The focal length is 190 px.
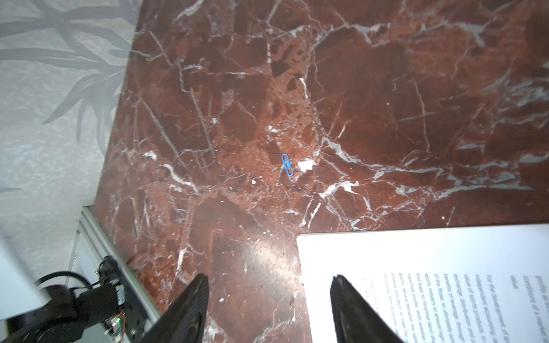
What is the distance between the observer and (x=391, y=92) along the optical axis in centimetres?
19.2

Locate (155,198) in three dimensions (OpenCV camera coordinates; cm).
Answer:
(-22.7, 4.9, 39.0)

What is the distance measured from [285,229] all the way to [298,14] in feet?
0.85

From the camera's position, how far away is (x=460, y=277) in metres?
0.16

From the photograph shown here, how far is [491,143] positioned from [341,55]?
0.15m

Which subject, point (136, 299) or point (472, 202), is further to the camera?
point (136, 299)

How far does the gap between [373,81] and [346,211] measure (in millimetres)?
131

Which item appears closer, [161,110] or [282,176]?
[282,176]

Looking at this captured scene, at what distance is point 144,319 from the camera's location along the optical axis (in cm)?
37.6

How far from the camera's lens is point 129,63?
48.9cm

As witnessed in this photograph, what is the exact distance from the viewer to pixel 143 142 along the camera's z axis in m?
0.43

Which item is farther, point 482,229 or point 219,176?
point 219,176

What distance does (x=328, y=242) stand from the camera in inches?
8.36

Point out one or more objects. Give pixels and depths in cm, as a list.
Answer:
- table (386,89): 19.4 cm

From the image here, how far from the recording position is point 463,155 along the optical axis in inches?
6.38

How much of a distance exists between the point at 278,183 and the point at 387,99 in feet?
0.48

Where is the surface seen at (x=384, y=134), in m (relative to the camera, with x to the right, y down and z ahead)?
(0.116, -0.036, 0.193)

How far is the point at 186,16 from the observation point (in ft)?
1.24
